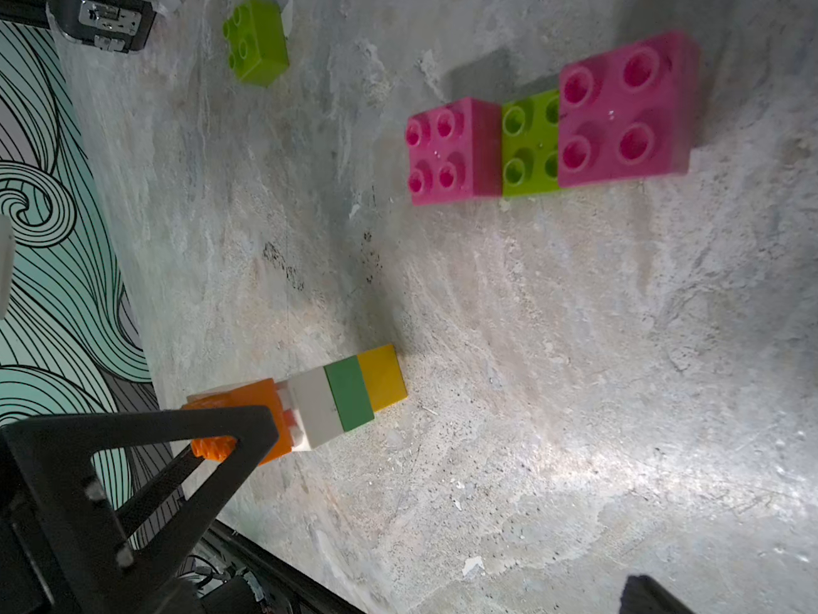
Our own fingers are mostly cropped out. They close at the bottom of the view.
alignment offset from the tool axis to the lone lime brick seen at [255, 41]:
9 centimeters to the left, 13 centimeters up.
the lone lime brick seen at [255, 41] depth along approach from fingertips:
23 centimeters.
